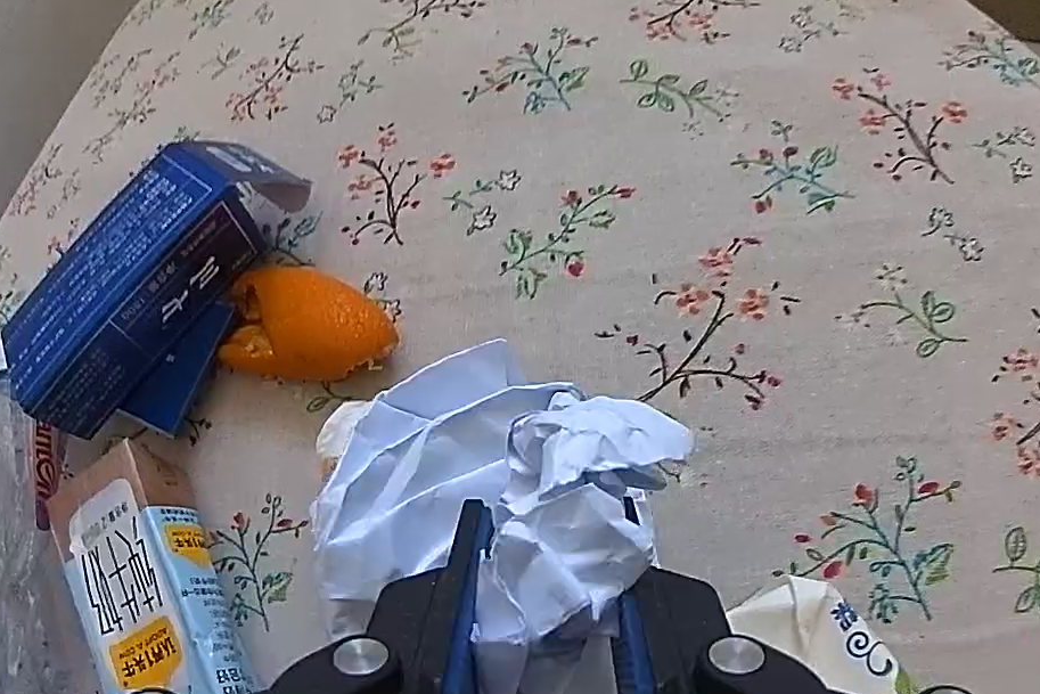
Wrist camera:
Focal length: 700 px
pixel of the small drink carton:
(x=138, y=587)
